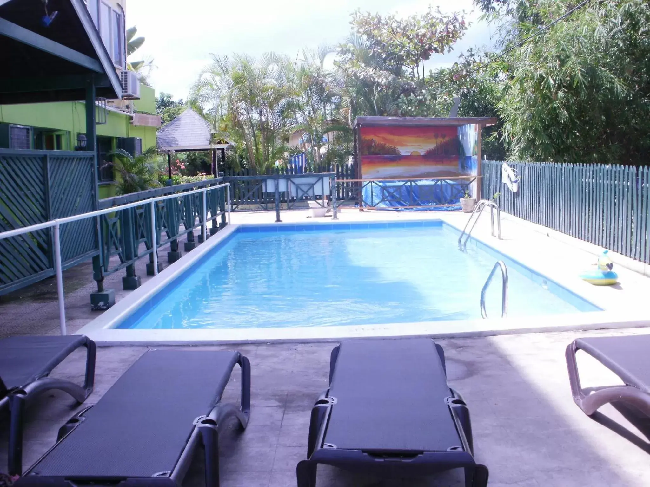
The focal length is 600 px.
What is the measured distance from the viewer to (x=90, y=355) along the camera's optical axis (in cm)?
394

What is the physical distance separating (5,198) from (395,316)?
4.62 meters

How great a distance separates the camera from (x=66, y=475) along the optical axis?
2.29 m

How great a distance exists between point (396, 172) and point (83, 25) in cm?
1281

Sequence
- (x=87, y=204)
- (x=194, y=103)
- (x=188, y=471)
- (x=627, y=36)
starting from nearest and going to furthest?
(x=188, y=471) → (x=87, y=204) → (x=627, y=36) → (x=194, y=103)

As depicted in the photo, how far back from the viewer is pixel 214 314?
7785mm

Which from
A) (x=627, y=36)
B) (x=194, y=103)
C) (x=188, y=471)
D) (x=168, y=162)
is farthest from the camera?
(x=194, y=103)

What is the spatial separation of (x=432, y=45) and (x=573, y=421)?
23667 millimetres

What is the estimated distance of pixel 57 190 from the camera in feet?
19.8

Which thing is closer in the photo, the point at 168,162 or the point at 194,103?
the point at 168,162

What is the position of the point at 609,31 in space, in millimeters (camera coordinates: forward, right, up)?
(12922, 6117, 4550)

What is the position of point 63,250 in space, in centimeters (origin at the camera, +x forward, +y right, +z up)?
(584, -254, -7)

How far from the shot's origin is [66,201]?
6.27 meters

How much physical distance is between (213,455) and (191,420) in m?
0.23

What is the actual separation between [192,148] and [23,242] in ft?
47.4

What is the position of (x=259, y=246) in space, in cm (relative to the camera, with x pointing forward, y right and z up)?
(1280, -139, -7)

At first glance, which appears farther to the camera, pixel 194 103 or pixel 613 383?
pixel 194 103

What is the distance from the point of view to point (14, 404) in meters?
2.96

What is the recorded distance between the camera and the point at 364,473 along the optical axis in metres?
2.45

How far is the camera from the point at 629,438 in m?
3.15

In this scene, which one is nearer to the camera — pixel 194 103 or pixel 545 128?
pixel 545 128

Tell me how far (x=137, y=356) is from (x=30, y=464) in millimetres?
1729

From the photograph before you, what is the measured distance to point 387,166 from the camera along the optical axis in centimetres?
1814
